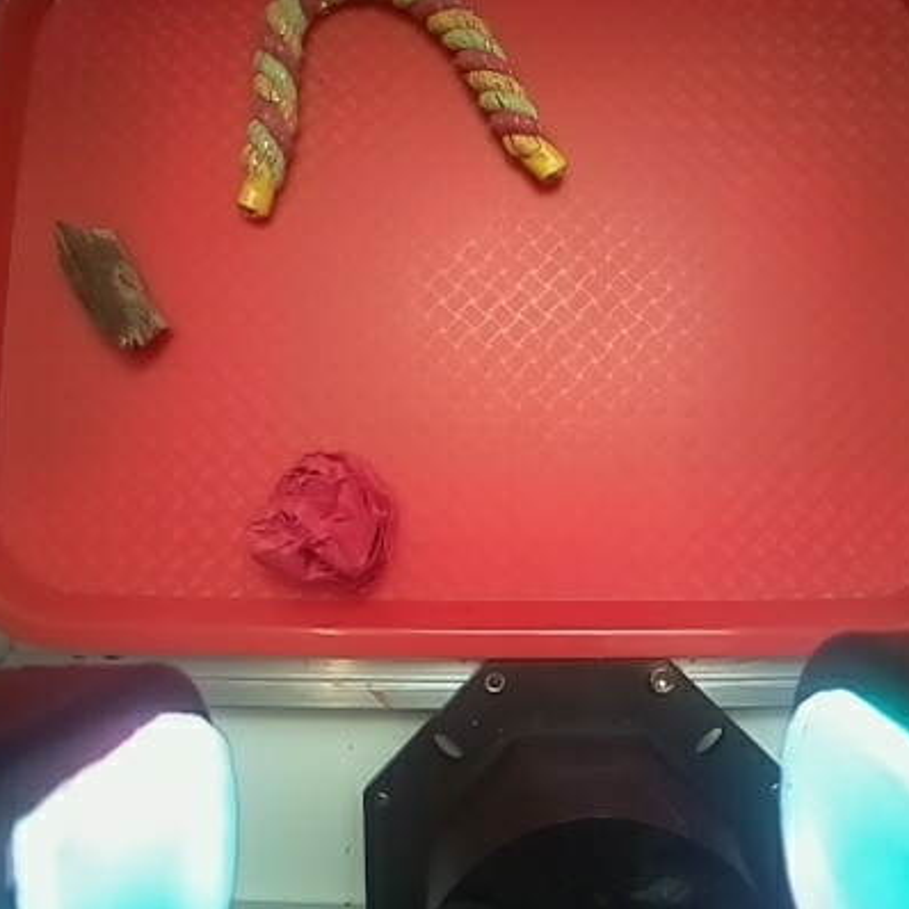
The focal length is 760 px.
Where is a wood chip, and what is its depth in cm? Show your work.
Position in the image: (113, 286)
Edges: (78, 298), (136, 266)
Apparent size = √((136 - 78)² + (298 - 266)²) = 66 px
Real size ≈ 2.5 cm
Distance from the camera = focal length · real size / apparent size = 760 · 2.5 / 66 = 28.8 cm
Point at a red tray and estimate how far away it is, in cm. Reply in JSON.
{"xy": [750, 444], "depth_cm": 29.0}
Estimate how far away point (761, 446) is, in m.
0.290
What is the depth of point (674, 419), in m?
0.292
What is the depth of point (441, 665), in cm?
28.7
